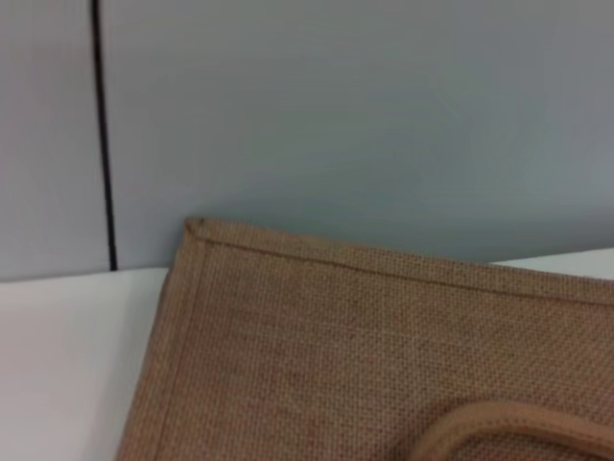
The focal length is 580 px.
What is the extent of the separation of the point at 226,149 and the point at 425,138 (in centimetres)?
8.1

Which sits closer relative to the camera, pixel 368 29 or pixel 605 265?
pixel 368 29

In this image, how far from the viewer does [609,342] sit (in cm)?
26.4

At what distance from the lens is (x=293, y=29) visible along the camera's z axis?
206 millimetres

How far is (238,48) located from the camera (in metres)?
0.208

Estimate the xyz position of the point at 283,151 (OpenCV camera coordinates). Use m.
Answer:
(-0.007, -0.033, 0.234)

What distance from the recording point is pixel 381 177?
0.253 m

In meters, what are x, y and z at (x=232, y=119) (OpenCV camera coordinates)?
(-0.026, -0.043, 0.222)

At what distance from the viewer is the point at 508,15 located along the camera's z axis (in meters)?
0.219

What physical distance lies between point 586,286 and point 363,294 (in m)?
0.113

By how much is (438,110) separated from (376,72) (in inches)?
1.24

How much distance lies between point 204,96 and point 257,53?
2.5 centimetres

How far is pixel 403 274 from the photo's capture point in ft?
0.868

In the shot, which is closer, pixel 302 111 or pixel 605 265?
pixel 302 111

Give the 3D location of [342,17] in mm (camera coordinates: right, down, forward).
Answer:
(14, -75, 206)

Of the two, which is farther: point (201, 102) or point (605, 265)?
point (605, 265)

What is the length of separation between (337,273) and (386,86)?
0.087 metres

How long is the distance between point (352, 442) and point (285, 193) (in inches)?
4.07

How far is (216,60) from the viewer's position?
210 millimetres

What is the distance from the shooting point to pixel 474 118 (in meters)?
0.245

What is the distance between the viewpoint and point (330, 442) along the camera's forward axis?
21.7 cm
